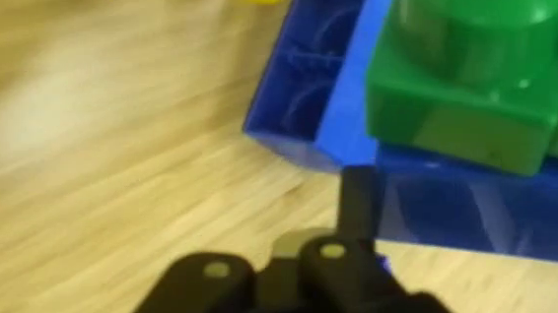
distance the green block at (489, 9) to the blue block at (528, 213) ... 5 cm
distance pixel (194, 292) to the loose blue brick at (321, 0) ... 15 cm
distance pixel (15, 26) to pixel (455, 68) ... 12 cm
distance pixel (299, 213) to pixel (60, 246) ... 10 cm
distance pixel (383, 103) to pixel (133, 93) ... 11 cm
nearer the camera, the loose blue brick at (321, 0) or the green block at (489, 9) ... the green block
